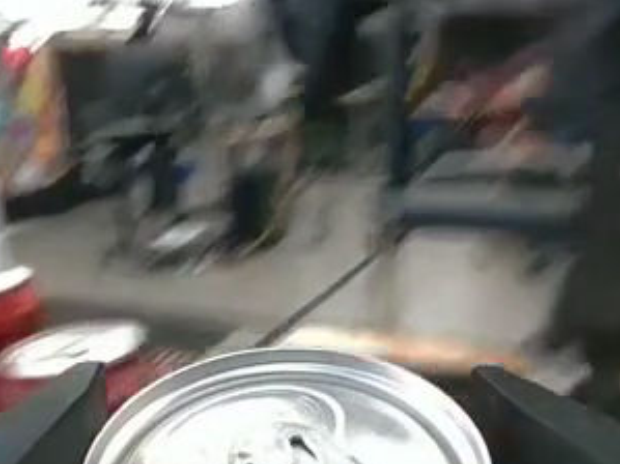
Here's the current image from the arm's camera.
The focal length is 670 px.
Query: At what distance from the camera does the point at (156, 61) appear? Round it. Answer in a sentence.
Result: It's about 443 cm away.
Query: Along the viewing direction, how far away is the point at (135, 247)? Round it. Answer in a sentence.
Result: Its depth is about 476 cm.
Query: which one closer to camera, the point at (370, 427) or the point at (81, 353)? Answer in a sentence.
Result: It looks like the point at (370, 427) is nearer.
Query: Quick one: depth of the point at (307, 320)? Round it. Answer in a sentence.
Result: That's 347 cm.
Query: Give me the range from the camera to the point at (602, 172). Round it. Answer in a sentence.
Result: The camera is 65 cm from the point at (602, 172).
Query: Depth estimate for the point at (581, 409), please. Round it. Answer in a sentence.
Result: That's 9 cm.
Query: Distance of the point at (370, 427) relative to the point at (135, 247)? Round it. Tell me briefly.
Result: About 483 cm, straight-line.
